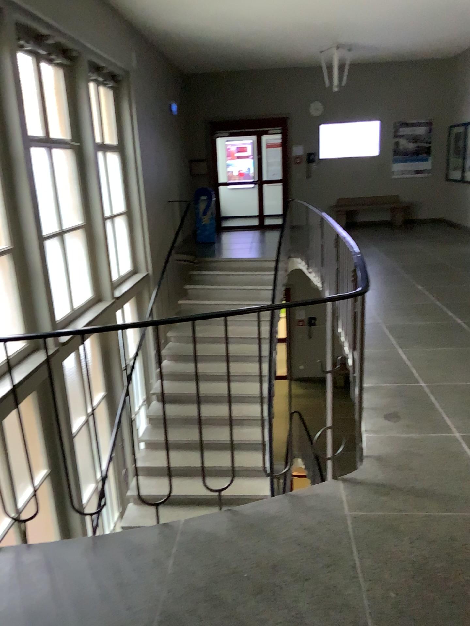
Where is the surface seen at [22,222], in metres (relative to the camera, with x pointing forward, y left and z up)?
(4.26, 1.74, 0.69)

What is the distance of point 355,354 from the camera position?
135 inches

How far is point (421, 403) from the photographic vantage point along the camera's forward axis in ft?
10.6

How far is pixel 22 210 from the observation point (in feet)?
13.9

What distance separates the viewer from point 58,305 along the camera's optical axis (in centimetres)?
473

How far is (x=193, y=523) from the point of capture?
2.23 m

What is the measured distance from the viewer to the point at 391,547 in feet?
6.70

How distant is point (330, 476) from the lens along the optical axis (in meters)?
2.51

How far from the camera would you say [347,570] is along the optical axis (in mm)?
1944

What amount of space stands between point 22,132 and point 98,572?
3.43m

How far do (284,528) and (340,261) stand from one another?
8.35 feet

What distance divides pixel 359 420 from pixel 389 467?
1.61 ft

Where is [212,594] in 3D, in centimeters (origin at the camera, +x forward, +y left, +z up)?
(186, 8, -103)

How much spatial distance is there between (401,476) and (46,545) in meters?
1.63

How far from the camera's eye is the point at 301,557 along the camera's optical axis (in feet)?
6.61

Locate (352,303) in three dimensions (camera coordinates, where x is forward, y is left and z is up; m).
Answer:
(3.45, -0.79, 0.02)
